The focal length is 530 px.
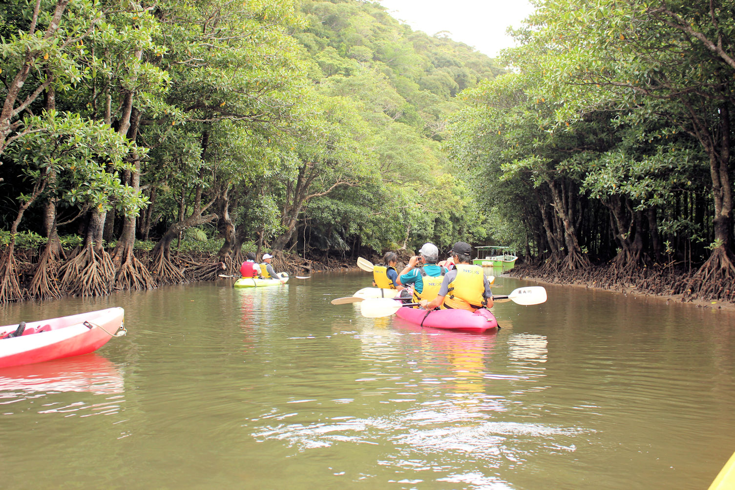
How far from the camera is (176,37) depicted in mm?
12164

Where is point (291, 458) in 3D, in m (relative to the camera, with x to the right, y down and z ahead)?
(-0.39, 1.10, 2.72)

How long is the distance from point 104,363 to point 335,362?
2.15m

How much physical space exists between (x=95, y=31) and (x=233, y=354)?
23.0 feet

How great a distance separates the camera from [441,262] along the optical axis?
814 centimetres

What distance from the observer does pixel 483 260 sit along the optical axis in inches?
1351

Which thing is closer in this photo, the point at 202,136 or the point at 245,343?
the point at 245,343

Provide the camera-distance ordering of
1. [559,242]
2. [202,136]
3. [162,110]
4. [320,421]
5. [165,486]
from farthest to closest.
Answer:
[559,242], [202,136], [162,110], [320,421], [165,486]

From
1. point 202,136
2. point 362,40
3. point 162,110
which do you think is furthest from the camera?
point 362,40

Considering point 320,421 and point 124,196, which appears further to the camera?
point 124,196

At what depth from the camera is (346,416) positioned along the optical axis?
3.36 meters

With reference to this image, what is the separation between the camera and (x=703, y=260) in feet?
38.9

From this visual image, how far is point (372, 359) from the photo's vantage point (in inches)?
202

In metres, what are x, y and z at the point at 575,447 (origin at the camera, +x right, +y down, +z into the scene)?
(1.13, 1.10, 2.88)

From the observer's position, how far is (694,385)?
4168 millimetres

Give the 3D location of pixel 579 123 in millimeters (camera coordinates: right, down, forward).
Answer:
(5283, -3031, 13156)

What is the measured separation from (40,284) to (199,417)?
8.20 metres

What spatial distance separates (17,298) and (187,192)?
26.3ft

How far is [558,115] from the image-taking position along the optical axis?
1056 centimetres

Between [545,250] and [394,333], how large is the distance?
1641cm

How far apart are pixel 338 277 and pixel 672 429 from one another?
1763 centimetres

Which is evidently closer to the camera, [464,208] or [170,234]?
[170,234]

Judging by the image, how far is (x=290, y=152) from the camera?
58.1 feet
